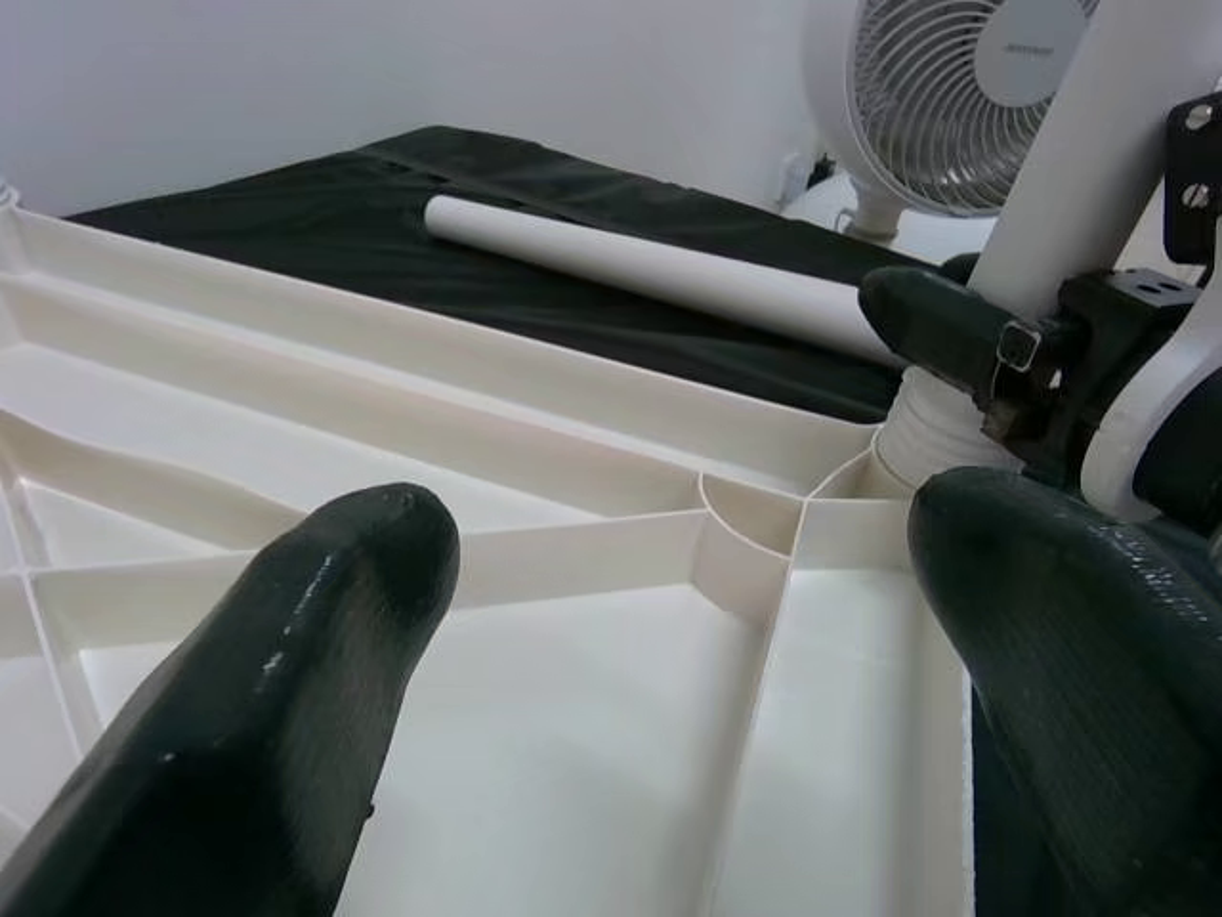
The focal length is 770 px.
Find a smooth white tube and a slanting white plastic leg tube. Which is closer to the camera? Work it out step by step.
Smooth white tube: pixel (816, 310), depth ≈ 38.8 cm
Slanting white plastic leg tube: pixel (1066, 190), depth ≈ 21.6 cm
Depths: 21.6 < 38.8
Closer to the camera: slanting white plastic leg tube
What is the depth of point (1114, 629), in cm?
6.6
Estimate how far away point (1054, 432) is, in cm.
22.3
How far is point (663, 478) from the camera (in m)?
0.268
